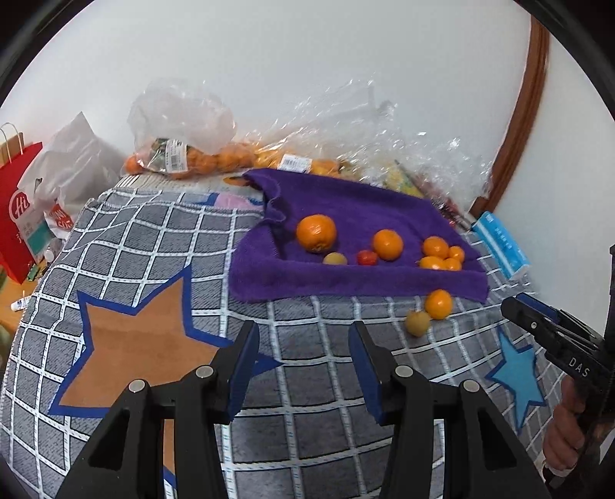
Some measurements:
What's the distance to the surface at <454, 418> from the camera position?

~5.5 cm

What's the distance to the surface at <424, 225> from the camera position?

~39.6 cm

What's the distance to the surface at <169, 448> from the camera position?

~9.9 cm

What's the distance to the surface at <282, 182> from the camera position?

~33.7 cm

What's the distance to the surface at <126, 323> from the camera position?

~15.3 cm

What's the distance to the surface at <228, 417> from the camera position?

~6.2 cm

